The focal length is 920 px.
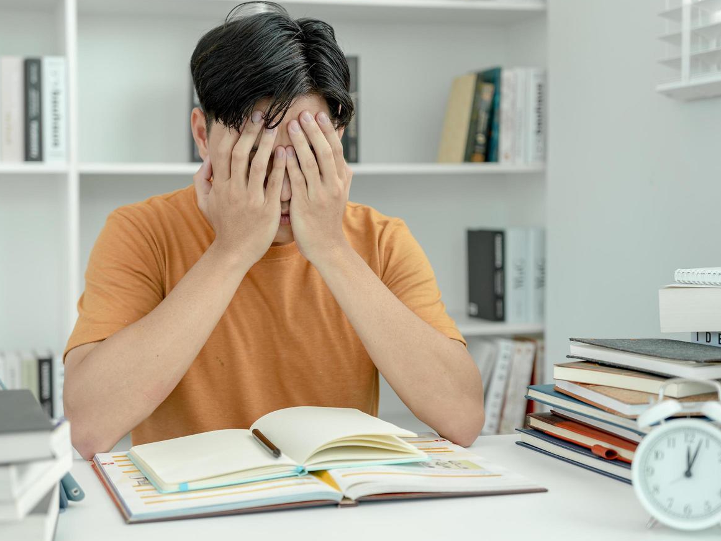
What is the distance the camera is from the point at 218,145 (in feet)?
4.15

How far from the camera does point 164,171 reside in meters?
2.08

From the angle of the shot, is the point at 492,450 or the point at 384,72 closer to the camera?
the point at 492,450

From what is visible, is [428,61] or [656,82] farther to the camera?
[428,61]

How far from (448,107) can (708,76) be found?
906mm

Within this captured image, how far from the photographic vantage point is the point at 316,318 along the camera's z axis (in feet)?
4.60

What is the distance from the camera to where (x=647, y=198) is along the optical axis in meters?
1.89

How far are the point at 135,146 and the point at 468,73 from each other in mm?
906

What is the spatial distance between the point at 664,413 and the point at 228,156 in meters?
0.71

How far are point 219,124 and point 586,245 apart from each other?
3.74 feet

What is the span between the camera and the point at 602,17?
6.67ft

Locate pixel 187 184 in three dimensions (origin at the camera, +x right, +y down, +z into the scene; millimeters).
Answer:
(-447, -222, 2357)

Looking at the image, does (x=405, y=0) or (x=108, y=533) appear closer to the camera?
(x=108, y=533)

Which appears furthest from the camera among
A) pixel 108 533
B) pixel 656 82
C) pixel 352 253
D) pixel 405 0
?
pixel 405 0

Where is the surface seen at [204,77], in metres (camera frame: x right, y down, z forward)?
(-0.21, -0.26, 1.25)

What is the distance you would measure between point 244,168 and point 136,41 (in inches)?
46.1

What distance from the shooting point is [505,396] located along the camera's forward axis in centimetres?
233

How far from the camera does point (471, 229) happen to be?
2489 mm

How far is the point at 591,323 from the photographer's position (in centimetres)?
211

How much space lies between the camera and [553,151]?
2273 millimetres

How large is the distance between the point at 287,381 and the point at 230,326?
0.12 metres

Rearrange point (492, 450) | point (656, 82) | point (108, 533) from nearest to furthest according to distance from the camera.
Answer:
point (108, 533), point (492, 450), point (656, 82)

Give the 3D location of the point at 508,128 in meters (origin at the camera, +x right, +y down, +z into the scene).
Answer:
(0.37, -0.36, 2.32)
